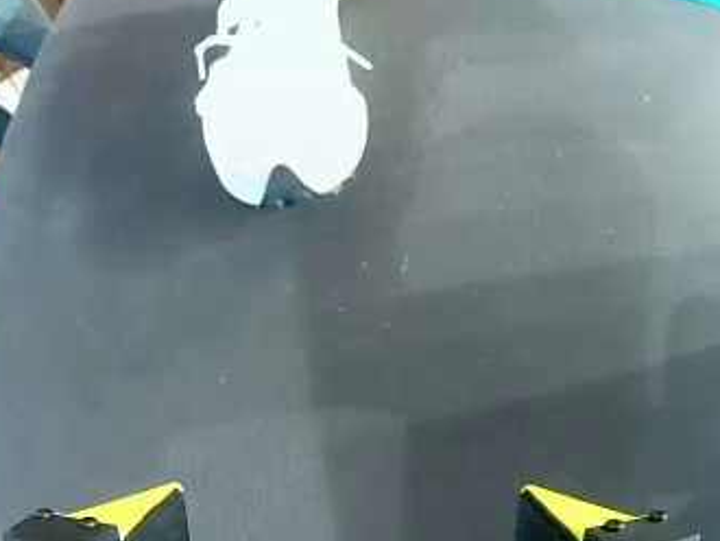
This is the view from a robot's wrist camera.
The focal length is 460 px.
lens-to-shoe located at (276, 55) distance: 23.4 cm
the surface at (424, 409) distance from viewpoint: 23.8 cm
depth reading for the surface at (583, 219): 28.0 cm
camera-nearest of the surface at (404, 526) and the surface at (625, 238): The surface at (404, 526)
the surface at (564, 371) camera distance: 24.1 cm
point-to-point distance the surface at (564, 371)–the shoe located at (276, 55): 24.1 cm
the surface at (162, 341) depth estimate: 26.2 cm
